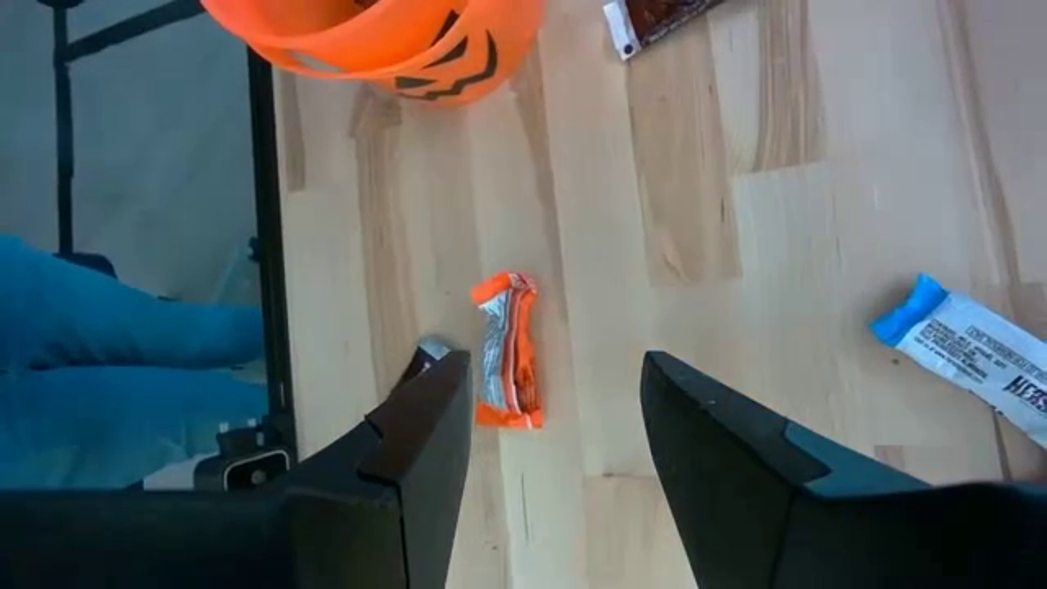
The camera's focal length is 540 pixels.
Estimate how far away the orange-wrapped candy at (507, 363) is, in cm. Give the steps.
True span ≈ 8.1 cm
Edge pixels: (504, 272), (510, 427)
Span in pixels = sqrt((510 - 504)^2 + (427 - 272)^2) = 155 px
Distance from the camera = focal length * true span / span in pixels = 540 * 8.1 / 155 = 28.2 cm
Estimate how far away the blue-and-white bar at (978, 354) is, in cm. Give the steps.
True span ≈ 3.0 cm
Edge pixels: (959, 385), (1002, 318)
Span in pixels = sqrt((1002 - 959)^2 + (385 - 318)^2) = 80 px
Distance from the camera = focal length * true span / span in pixels = 540 * 3.0 / 80 = 20.2 cm
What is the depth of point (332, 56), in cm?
20.8
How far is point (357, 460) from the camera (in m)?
0.065
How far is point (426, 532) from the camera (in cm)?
7.2
